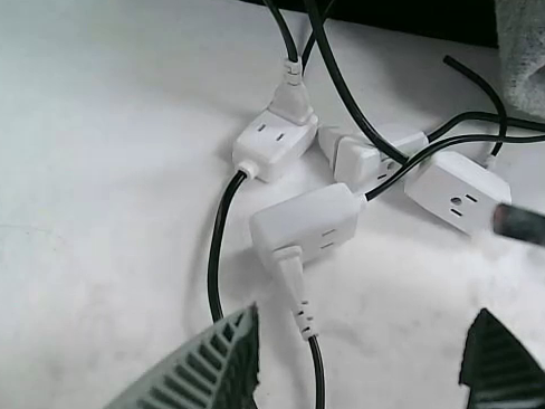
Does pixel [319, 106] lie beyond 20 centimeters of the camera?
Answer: Yes.
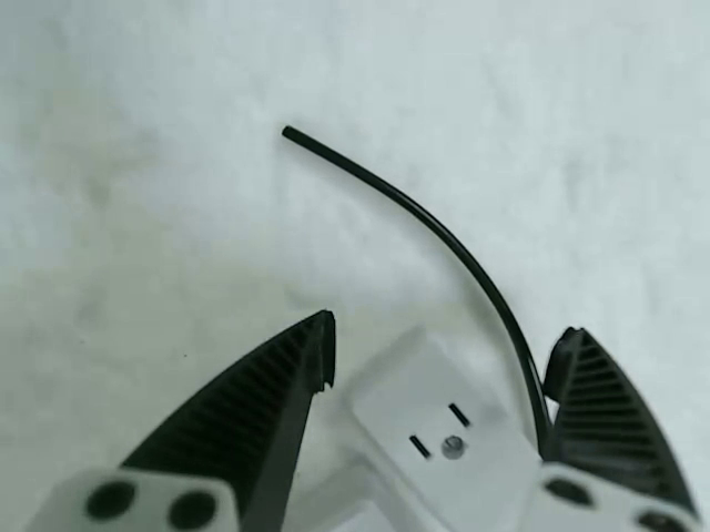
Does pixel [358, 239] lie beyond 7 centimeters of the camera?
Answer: Yes.
